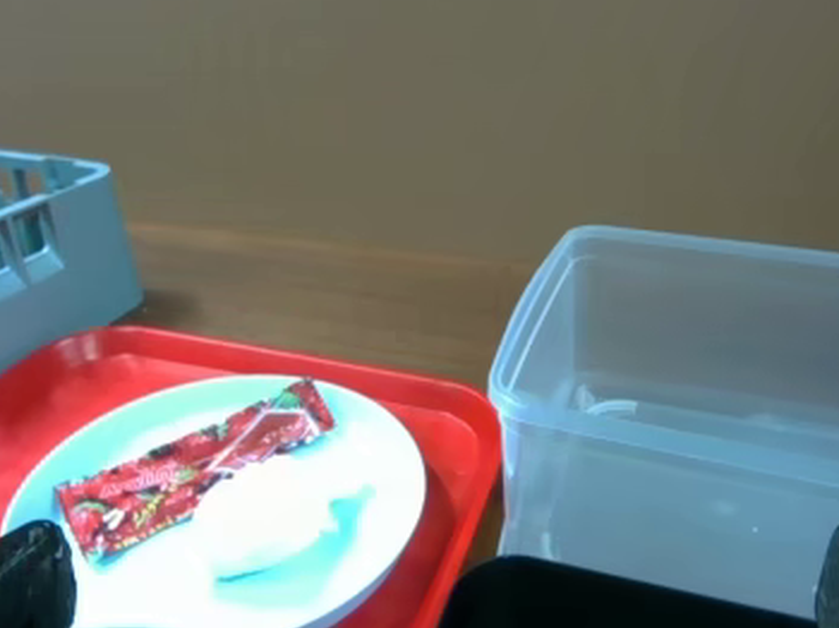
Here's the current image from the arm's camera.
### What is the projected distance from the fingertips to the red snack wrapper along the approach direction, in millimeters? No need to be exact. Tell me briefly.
The red snack wrapper: 212 mm.

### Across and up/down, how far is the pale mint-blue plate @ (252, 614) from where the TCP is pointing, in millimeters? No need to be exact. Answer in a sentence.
It needs 78 mm left and 180 mm down.

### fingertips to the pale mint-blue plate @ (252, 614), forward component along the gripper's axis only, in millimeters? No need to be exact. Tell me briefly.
153 mm ahead.

